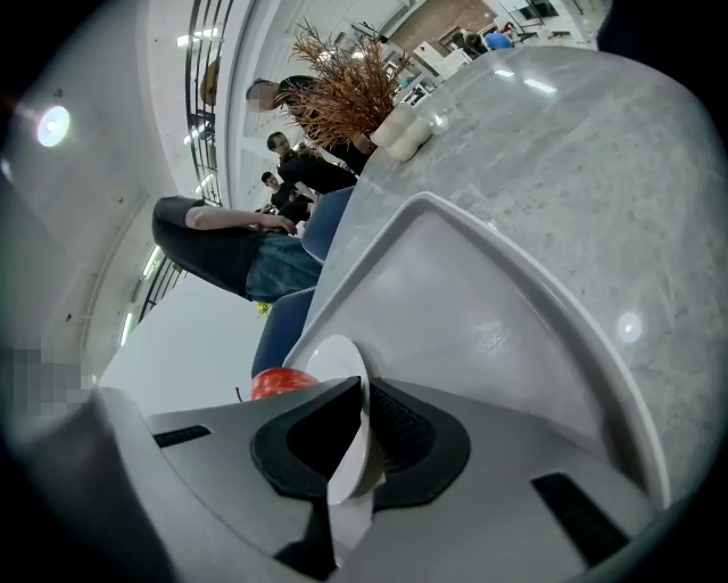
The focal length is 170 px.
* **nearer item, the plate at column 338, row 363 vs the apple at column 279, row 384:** apple
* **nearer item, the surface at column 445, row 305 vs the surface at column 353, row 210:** surface at column 445, row 305
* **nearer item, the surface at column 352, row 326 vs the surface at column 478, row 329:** surface at column 478, row 329
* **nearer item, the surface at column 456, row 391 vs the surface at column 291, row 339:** surface at column 456, row 391
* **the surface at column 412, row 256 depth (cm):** 14
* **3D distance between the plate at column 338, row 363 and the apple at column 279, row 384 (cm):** 6
